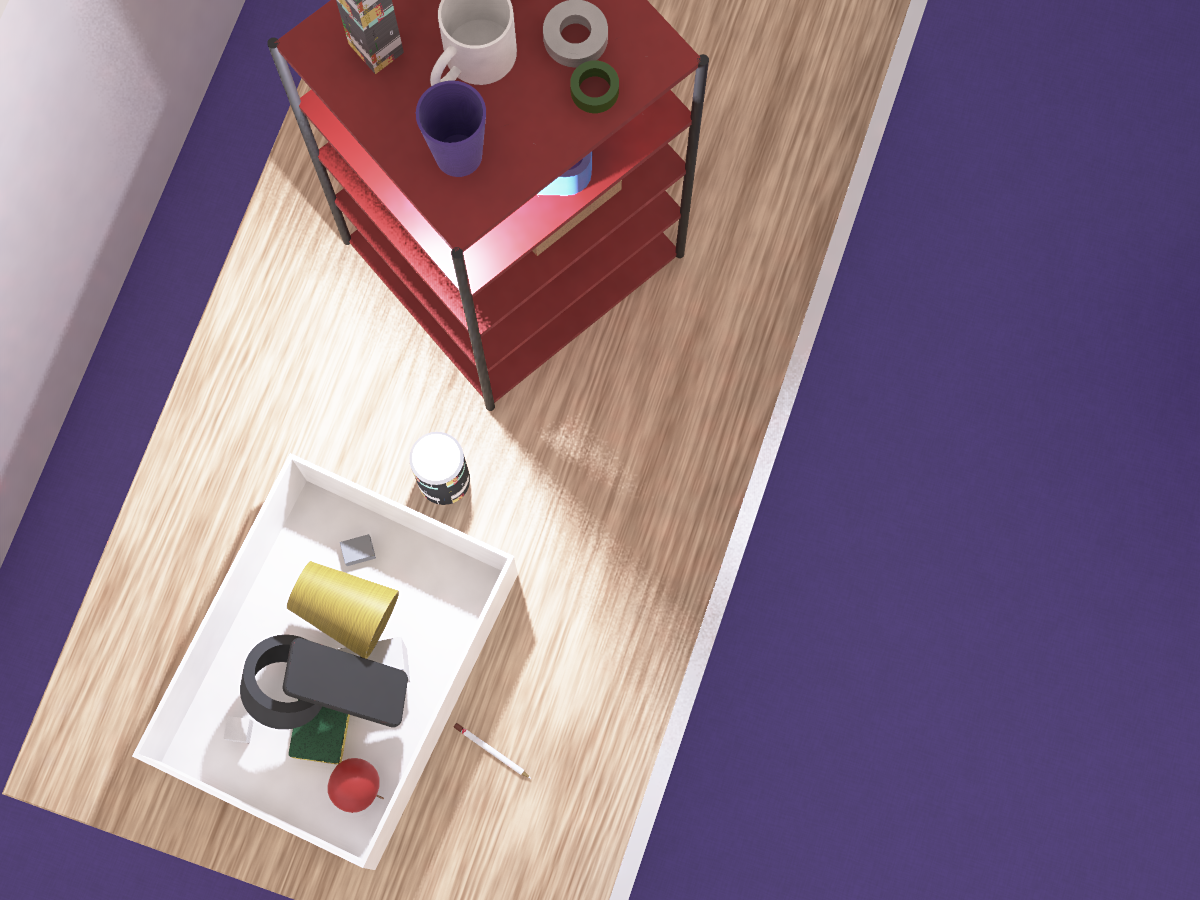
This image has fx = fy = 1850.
<question>How far back from the lens is the point at x=223, y=584?</question>
<answer>~220cm</answer>
<question>what is distance of the point at x=775, y=489 to the camera</question>
<answer>~299cm</answer>
<question>Range to the point at x=715, y=102?</question>
<answer>~248cm</answer>
<question>Find the distance between the cup at x=343, y=606 and the block at x=357, y=550.</question>
<answer>~15cm</answer>
<question>The pen at x=490, y=750 — depth?</question>
<answer>~226cm</answer>
<question>The block at x=357, y=550 or the point at x=63, y=616: which one is farther away from the camera?</question>
<answer>the point at x=63, y=616</answer>
